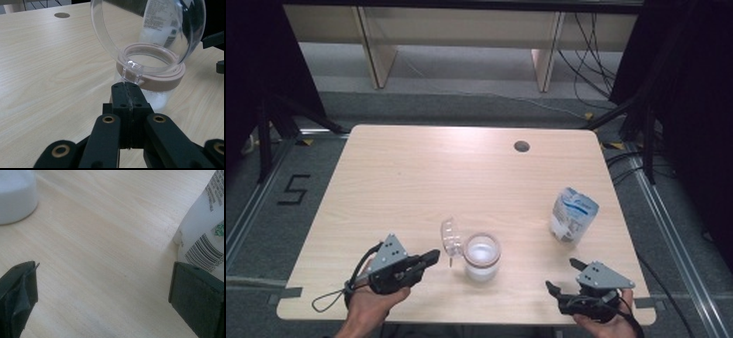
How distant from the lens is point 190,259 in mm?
178

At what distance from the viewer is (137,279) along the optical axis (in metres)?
0.18

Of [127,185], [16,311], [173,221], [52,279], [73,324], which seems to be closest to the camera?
[16,311]

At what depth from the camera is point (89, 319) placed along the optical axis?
0.14m

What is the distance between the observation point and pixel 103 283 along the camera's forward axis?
6.53 inches

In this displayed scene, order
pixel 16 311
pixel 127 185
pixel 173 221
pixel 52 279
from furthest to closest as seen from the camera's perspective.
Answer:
1. pixel 127 185
2. pixel 173 221
3. pixel 52 279
4. pixel 16 311

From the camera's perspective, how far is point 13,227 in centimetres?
18.8

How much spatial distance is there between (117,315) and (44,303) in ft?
0.19

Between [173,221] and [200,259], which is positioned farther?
[173,221]

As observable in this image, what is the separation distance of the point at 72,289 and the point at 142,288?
61 millimetres

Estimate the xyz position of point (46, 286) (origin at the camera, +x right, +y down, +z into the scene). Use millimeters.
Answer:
(-54, 27, 153)

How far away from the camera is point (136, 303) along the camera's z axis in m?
0.16

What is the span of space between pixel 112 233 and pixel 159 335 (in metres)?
0.11

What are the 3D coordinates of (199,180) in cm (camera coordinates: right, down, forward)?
(13.6, -11.6, 32.6)

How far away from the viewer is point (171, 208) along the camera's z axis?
0.26 metres

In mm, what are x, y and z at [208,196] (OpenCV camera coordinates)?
(85, -52, 186)

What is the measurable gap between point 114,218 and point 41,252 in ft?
0.31

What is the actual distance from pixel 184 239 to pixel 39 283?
5.28 inches

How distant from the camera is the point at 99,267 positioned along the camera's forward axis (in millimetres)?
176

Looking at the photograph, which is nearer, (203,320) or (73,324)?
(203,320)

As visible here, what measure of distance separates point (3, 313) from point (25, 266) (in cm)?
2.9

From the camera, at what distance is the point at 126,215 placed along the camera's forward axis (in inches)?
9.22

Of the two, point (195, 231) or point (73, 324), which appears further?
point (195, 231)
